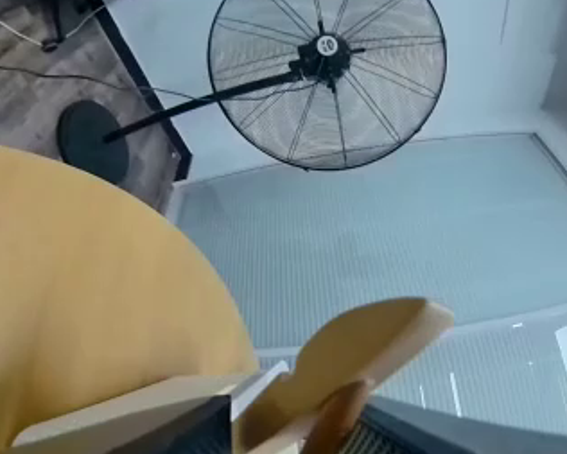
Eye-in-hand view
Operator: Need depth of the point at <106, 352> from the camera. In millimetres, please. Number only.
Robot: 195
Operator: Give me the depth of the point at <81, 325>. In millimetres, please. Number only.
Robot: 179
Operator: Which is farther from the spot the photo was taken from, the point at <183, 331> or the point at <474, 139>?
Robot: point at <474, 139>
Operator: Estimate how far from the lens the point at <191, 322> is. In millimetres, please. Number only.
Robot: 345
